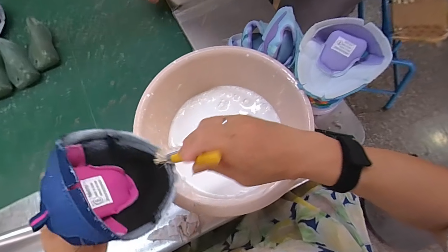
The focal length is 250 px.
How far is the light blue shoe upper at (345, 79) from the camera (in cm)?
43.9
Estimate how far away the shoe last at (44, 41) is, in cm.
67.5
